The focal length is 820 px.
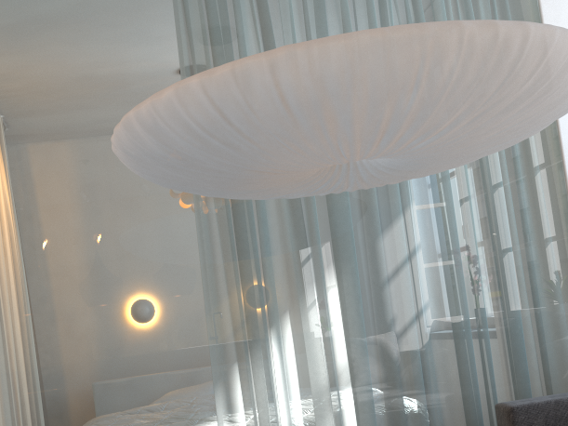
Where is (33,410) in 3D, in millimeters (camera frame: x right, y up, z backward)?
(-1077, -845, -3405)

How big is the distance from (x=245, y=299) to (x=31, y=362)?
38.5 inches

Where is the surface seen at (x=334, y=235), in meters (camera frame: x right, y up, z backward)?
(0.23, -0.11, -3.78)

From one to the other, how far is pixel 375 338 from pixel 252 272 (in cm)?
64

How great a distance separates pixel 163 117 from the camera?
2145 mm

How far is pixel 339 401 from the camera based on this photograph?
3.66 m

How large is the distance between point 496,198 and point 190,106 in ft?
7.39

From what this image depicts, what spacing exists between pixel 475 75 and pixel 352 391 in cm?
200

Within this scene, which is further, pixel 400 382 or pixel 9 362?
pixel 400 382

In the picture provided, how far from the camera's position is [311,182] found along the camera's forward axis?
2716 mm

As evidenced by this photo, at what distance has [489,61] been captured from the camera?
202cm

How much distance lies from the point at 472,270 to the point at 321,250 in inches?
28.4

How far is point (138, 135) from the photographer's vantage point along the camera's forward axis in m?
2.27

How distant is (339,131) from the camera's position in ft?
7.01

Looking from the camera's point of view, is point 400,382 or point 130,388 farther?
point 400,382

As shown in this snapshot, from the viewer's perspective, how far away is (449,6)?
4061 millimetres

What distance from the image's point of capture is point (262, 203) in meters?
3.74

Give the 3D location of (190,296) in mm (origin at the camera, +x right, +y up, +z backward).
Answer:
(-416, -368, -3612)

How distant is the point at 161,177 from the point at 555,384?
2.30 meters

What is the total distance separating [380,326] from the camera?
12.3 ft
